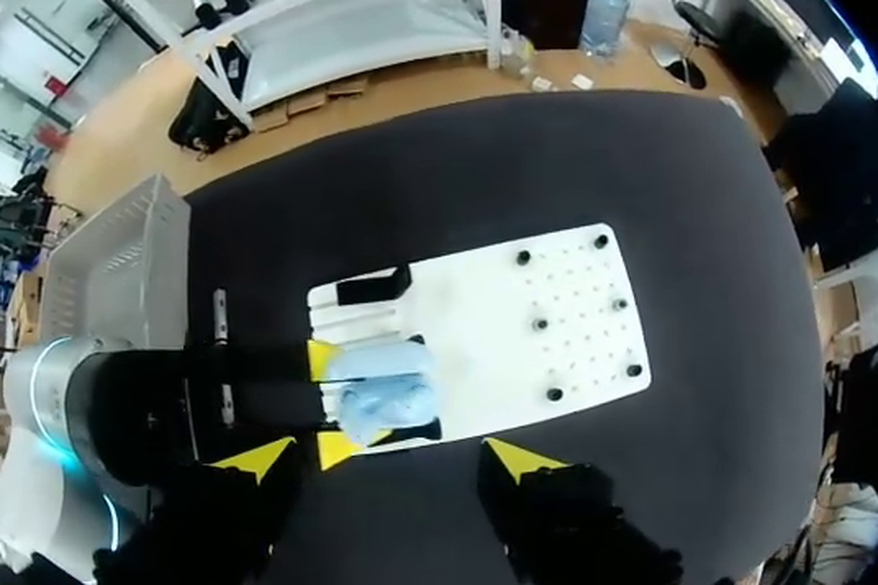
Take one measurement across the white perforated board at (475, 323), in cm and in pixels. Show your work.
True span ≈ 15.9 cm
Edge pixels: (458, 252), (502, 430)
Apparent span = √((502 − 458)² + (430 − 252)²) = 183 px
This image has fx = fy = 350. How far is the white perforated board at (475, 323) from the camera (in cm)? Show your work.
Distance from the camera = focal length × true span / apparent span = 350 × 15.9 / 183 = 30.4 cm
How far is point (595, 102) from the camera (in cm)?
30.6
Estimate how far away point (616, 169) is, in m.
0.29
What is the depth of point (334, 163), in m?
0.35
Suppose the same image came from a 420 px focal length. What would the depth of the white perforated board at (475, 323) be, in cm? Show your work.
Distance from the camera = focal length × true span / apparent span = 420 × 15.9 / 183 = 36.5 cm
